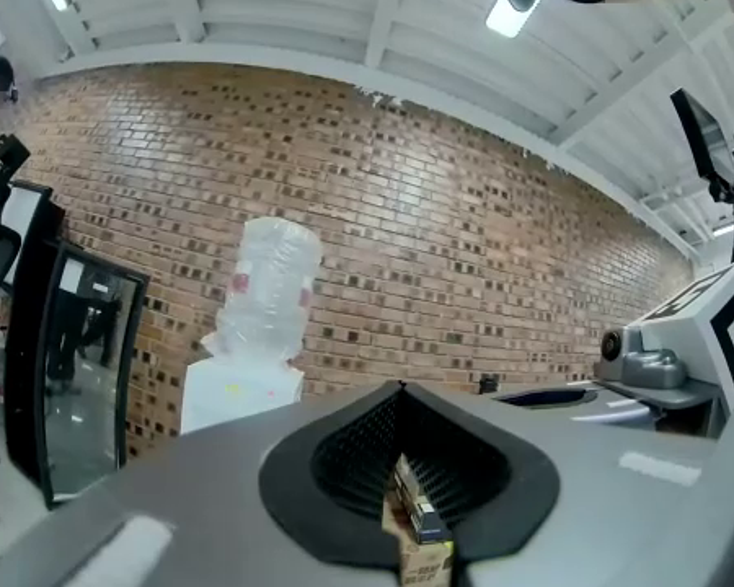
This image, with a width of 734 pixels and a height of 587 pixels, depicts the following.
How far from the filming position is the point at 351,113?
1.183m

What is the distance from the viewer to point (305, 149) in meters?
1.116

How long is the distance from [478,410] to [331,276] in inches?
39.77

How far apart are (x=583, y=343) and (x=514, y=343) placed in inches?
24.35

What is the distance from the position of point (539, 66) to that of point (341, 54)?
1.414m

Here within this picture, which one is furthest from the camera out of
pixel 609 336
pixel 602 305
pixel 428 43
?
pixel 602 305

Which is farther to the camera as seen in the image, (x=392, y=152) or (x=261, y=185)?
(x=392, y=152)

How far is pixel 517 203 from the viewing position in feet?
4.202

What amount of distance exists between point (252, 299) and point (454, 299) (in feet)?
2.871

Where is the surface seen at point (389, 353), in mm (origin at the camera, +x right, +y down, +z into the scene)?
(93, 261, 1060)

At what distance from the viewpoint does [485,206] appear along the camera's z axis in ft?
4.048

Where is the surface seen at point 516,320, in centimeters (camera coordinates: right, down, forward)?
(79.3, 15.8, 117.3)

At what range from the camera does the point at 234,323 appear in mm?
652

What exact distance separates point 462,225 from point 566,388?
1.209 m

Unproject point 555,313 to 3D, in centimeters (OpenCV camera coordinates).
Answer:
(111.7, 14.5, 122.2)

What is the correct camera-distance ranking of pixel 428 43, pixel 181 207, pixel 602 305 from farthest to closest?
pixel 602 305 → pixel 428 43 → pixel 181 207

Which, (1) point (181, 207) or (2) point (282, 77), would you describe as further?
(2) point (282, 77)

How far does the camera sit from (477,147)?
129.0 cm

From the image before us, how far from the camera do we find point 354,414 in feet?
0.279

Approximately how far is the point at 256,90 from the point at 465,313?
5.619 ft

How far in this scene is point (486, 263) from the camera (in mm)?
1185

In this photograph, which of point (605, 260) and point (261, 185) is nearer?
point (261, 185)

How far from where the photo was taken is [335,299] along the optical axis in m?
1.054
